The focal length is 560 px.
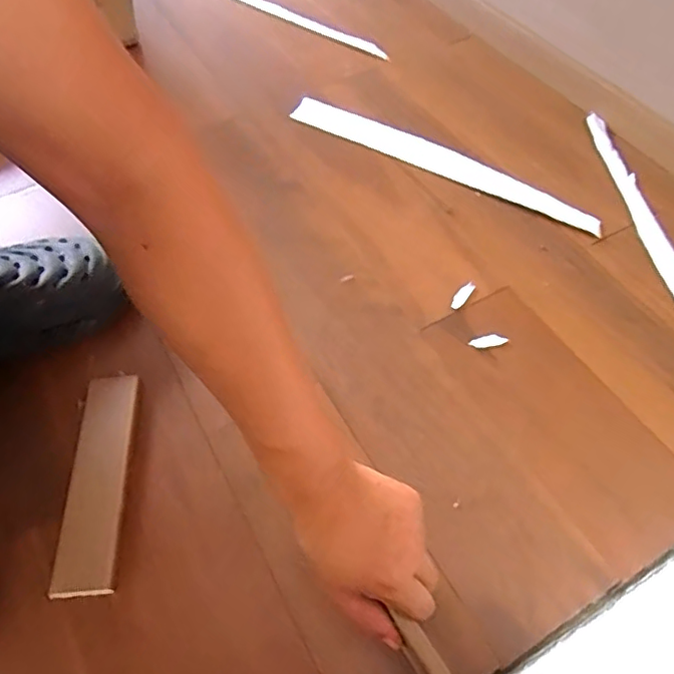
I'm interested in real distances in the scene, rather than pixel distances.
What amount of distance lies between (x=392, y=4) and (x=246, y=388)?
0.88 meters

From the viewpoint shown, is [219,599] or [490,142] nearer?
[219,599]

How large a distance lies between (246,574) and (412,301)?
32.5cm

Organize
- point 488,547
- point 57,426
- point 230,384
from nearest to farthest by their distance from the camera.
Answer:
1. point 230,384
2. point 488,547
3. point 57,426

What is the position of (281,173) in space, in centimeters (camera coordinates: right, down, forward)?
(-7.4, -21.7, 74.2)

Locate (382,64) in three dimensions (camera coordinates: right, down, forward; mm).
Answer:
(72, -428, 881)

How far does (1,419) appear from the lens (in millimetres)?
563

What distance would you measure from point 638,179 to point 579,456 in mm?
405

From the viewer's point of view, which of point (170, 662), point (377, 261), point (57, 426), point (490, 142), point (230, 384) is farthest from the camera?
point (490, 142)

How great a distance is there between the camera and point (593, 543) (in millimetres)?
471

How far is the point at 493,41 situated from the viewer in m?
0.88

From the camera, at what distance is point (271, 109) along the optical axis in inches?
32.03

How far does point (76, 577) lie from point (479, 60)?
871 mm

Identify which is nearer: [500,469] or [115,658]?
[115,658]

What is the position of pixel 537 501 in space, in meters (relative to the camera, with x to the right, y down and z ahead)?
(0.177, 0.146, 0.495)

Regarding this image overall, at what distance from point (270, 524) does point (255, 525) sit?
0.01 meters

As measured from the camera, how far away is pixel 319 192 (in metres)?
0.73

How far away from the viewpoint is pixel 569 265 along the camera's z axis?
64.0 cm

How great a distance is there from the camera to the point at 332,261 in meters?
0.65

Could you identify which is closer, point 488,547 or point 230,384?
point 230,384

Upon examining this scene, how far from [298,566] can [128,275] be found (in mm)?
277

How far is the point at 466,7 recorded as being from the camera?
92.1 cm

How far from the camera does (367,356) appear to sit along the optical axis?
588 millimetres
